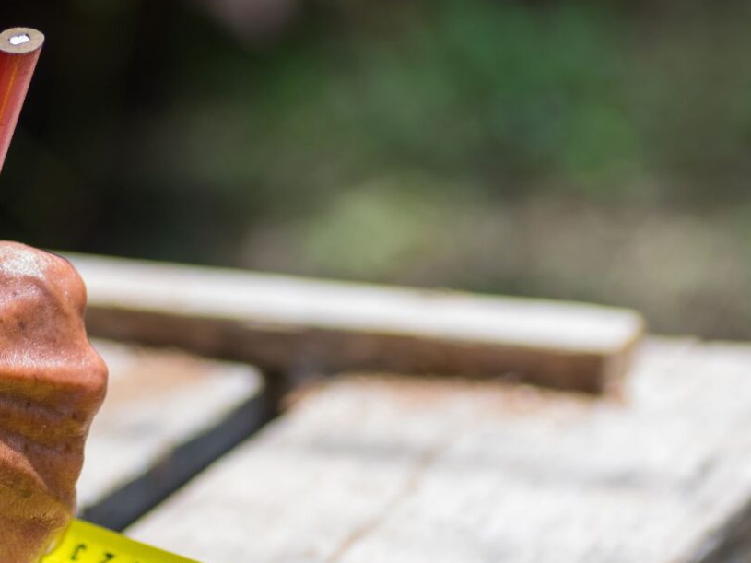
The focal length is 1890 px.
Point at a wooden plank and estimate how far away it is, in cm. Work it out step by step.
Position in the image: (358, 325)
Endpoints: (89, 298), (632, 349)
Size in the image = sqrt((632 - 89)**2 + (349 - 298)**2) = 545 px
Actual size ~ 25.0 cm
Distance = focal length * actual size / size in the image = 1890 * 25.0 / 545 = 86.7 cm
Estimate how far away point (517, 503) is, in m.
0.70
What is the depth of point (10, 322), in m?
0.56
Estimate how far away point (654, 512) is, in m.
0.69
